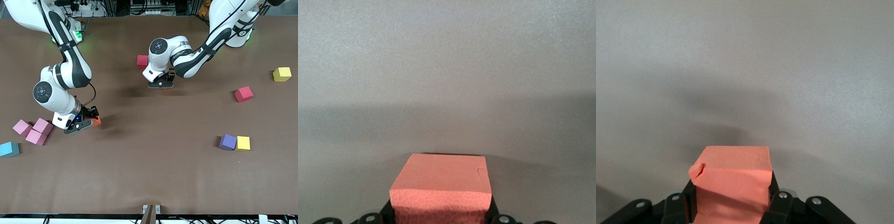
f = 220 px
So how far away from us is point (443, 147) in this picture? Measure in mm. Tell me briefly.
The depth of point (443, 147) is 185mm.

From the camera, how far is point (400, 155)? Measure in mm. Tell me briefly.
Point (400, 155) is at a depth of 191mm.

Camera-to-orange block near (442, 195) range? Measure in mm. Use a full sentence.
The orange block near (442, 195) has a depth from the camera of 126mm.

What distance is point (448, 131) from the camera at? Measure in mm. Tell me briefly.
Point (448, 131) is at a depth of 182mm.

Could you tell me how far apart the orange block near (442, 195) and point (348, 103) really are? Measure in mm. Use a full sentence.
A string stretched from the orange block near (442, 195) to point (348, 103) would measure 115mm.

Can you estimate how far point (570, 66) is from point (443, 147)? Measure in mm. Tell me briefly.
Point (443, 147) and point (570, 66) are 118mm apart.

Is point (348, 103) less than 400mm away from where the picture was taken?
yes

